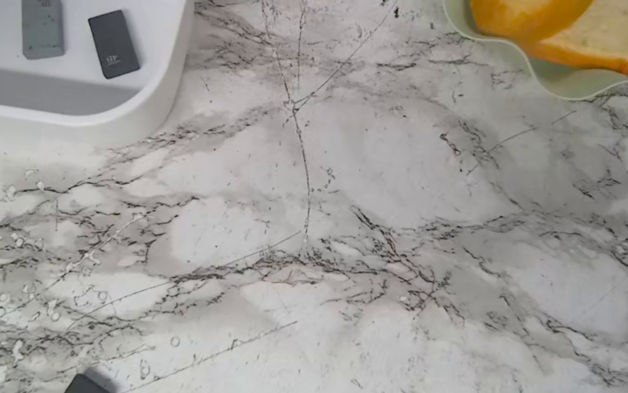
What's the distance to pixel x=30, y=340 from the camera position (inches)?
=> 12.0 inches
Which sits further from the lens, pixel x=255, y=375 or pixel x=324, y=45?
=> pixel x=324, y=45
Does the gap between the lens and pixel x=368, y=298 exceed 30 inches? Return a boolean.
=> false
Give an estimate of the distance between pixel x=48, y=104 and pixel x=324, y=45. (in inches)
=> 8.1 inches
